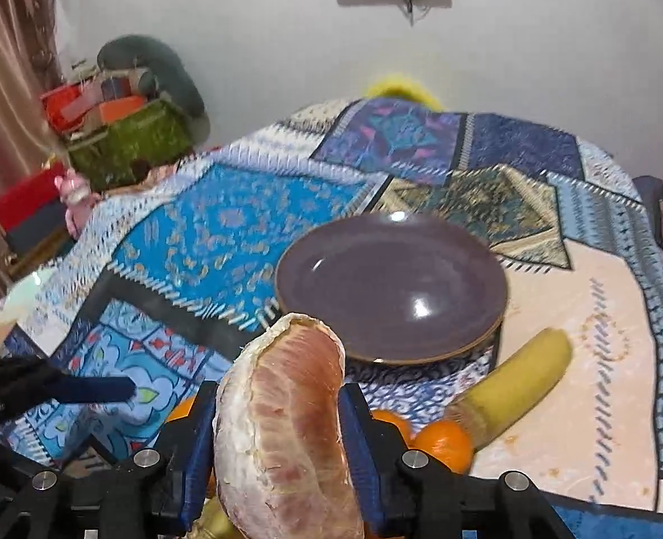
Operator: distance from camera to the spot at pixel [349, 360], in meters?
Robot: The distance from the camera to the spot at pixel [349, 360] is 0.239 m.
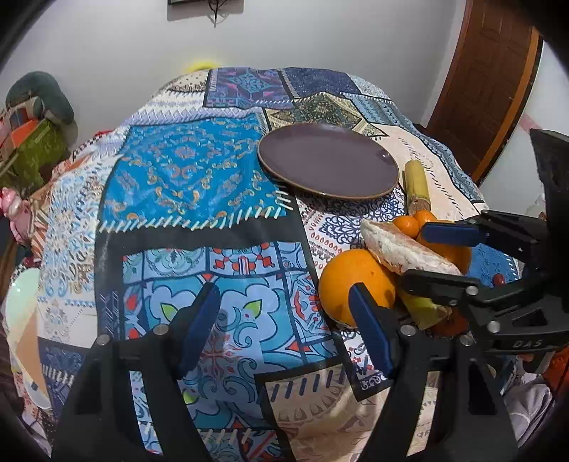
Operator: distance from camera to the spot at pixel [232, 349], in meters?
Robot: The distance from the camera to the spot at pixel [232, 349] is 0.133 m.
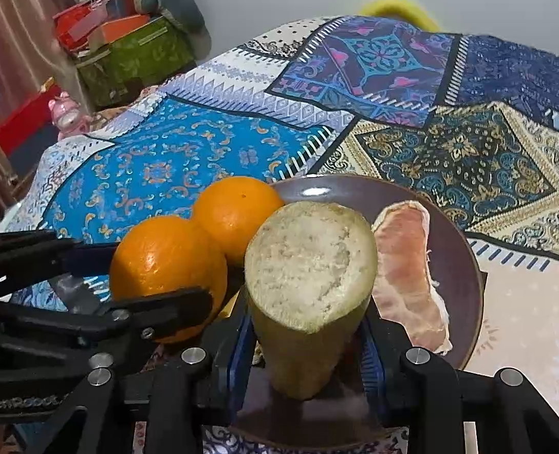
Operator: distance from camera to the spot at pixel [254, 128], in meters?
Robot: The distance from the camera to the spot at pixel [254, 128] is 0.332 m.
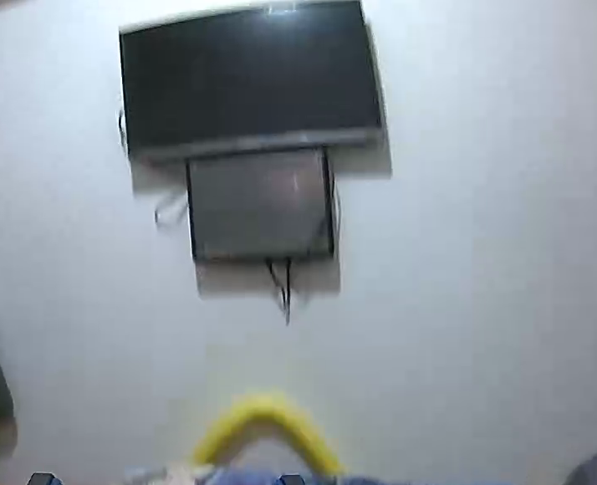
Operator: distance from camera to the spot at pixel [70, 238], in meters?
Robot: The distance from the camera to the spot at pixel [70, 238] is 1.504 m.
